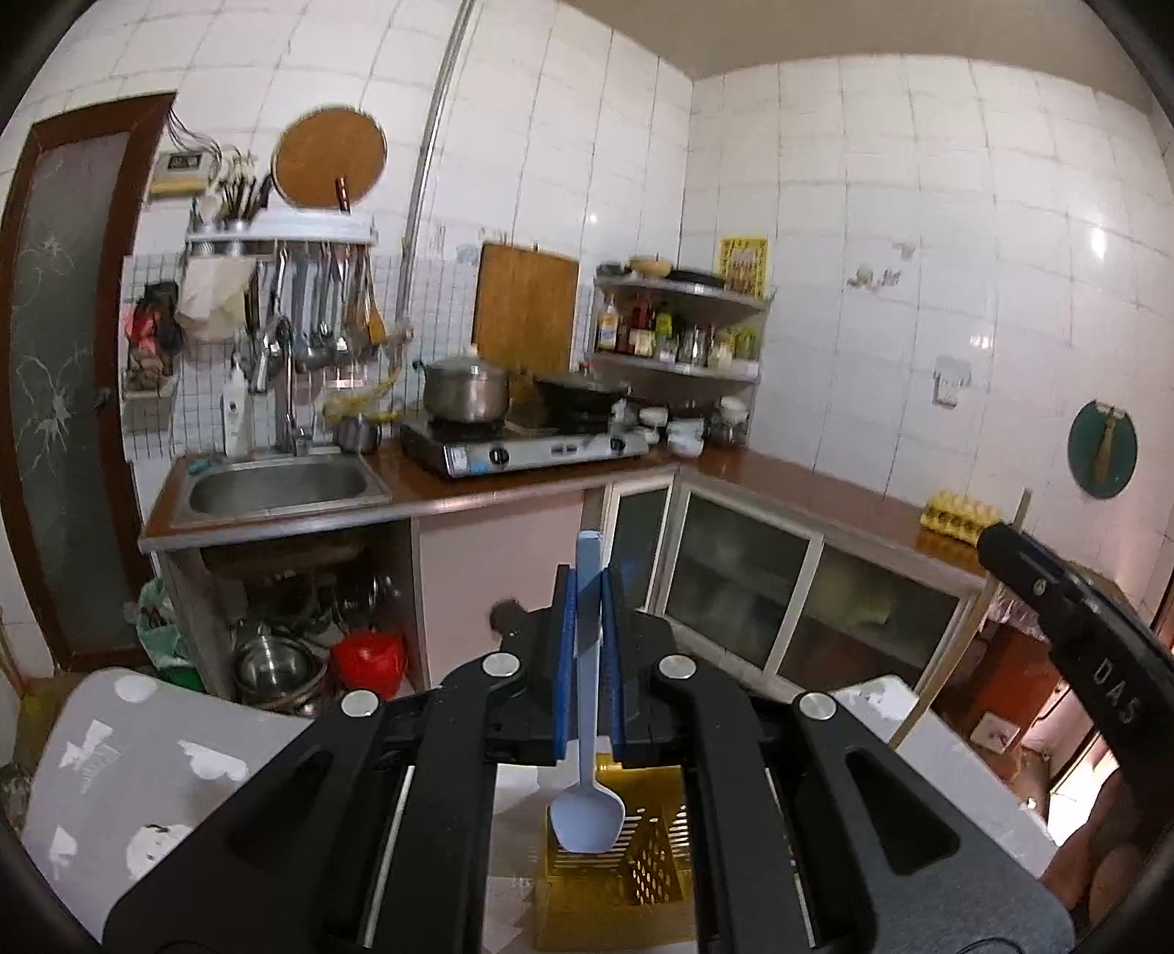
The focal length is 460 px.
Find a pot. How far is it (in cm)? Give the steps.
Pixel: (467, 389)
Endpoints: (458, 355), (469, 423)
Apparent span = sqrt((469 - 458)**2 + (423 - 355)**2) = 69 px
Physical span ~ 18.4 cm
Distance from the camera = focal length * physical span / apparent span = 460 * 18.4 / 69 = 122.7 cm
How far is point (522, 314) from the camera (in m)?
1.58
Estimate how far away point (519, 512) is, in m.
1.18
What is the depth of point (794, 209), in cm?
157.8
